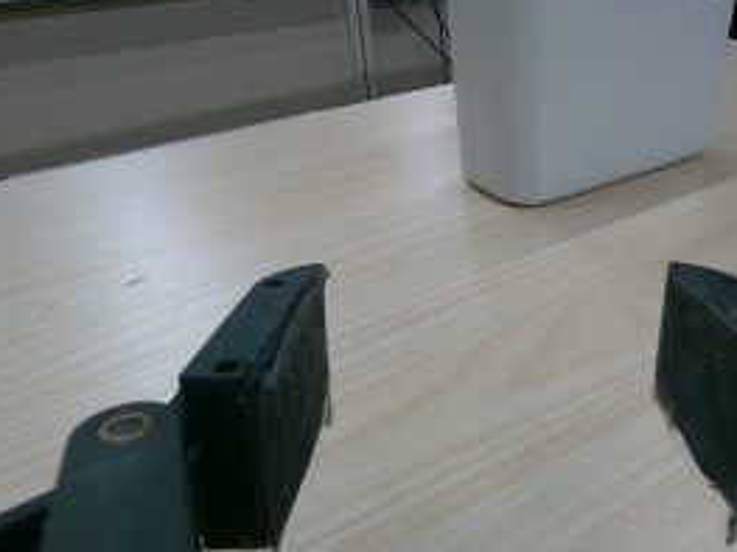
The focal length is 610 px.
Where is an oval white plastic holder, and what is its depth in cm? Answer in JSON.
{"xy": [592, 23], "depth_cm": 26.7}
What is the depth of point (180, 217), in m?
0.322
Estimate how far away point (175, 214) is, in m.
0.325
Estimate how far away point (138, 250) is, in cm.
29.0
